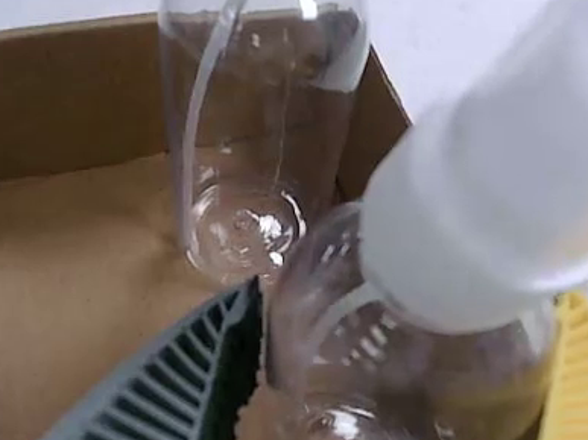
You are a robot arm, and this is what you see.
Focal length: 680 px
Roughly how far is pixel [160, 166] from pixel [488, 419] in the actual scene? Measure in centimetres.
My estimate is 15.2 cm.

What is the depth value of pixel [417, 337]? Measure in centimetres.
I'd say 9.4 cm.

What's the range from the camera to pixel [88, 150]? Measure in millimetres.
It's about 219 mm away.

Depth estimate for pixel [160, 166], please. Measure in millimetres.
Estimated at 228 mm.

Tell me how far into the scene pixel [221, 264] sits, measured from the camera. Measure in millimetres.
Depth: 201 mm.

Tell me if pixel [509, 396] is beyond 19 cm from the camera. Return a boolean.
false

